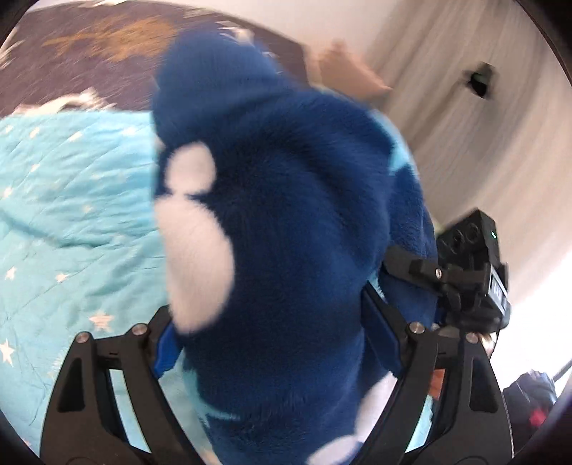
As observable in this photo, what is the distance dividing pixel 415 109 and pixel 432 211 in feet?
1.592

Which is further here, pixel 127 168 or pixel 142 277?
pixel 127 168

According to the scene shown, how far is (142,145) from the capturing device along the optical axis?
0.381 m

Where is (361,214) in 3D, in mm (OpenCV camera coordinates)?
(43, -6, 106)

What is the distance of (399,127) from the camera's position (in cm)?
87.3

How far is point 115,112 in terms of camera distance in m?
0.348

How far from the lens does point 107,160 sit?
0.323 m

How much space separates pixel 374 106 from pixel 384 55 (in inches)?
12.86

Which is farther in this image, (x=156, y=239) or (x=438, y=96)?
(x=438, y=96)

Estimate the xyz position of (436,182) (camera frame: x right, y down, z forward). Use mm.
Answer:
(690, -190, 756)

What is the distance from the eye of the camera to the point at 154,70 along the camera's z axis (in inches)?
16.19

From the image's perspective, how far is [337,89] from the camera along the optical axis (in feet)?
2.681

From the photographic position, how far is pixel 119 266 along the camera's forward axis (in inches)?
10.87

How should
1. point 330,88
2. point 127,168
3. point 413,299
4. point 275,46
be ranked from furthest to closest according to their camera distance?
point 330,88, point 275,46, point 127,168, point 413,299

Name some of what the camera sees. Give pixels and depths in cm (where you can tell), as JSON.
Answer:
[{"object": "beige pillow", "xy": [343, 68], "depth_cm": 71.9}, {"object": "thick dark-blue fleece garment", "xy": [304, 215]}, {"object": "turquoise star-print bedspread", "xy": [72, 215]}, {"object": "dark brown patterned blanket", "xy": [89, 54]}]

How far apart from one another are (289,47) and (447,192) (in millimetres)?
886

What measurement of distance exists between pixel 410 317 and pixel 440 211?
90.3 centimetres

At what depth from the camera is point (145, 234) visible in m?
0.350
